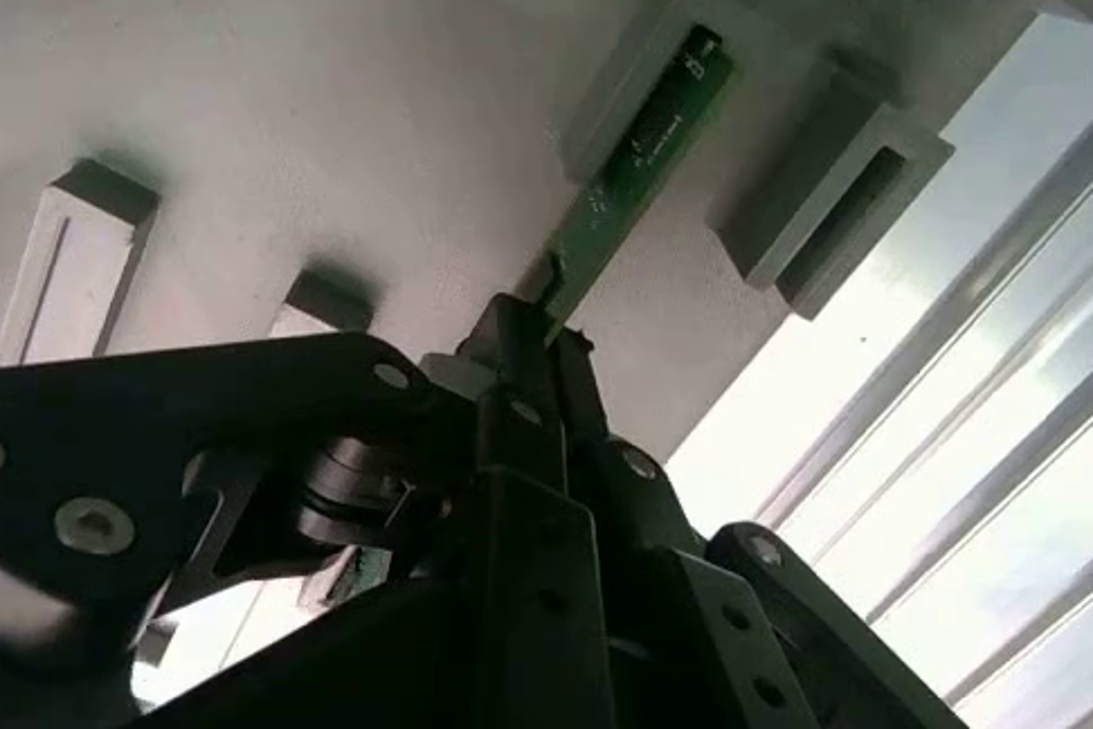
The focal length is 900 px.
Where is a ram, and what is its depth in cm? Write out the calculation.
Pixel: (635, 174)
Opposite edges: (544, 308), (723, 40)
Size in pixels = sqrt((723 - 544)^2 + (308 - 40)^2) = 322 px
Real size: about 5.3 cm
Depth = focal length * real size / size in pixels = 900 * 5.3 / 322 = 14.8 cm
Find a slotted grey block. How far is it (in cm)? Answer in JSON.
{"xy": [648, 41], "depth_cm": 13.6}
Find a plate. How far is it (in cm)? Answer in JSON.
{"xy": [313, 75], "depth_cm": 15.9}
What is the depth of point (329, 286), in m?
0.18
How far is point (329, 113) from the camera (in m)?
0.16
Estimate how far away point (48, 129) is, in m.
0.17
